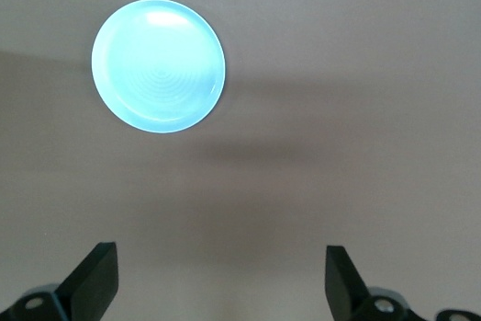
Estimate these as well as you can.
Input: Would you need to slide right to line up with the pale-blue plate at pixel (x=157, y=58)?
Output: no
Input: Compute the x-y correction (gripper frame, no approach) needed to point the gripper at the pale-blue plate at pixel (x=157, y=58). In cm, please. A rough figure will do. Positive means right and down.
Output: -12, -11
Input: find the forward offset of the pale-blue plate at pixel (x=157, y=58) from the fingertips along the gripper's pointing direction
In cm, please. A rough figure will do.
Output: 36
